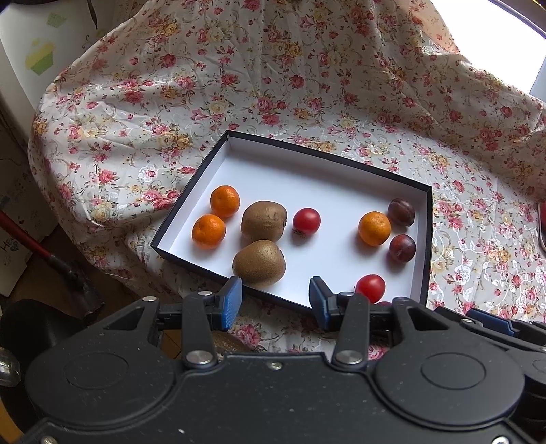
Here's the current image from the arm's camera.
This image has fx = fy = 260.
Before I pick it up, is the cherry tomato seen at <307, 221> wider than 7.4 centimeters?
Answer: no
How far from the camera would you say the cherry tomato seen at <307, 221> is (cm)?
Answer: approx. 29.8 centimeters
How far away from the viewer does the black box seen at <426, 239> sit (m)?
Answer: approx. 0.280 meters
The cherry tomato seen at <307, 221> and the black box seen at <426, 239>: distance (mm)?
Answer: approx. 154 millimeters
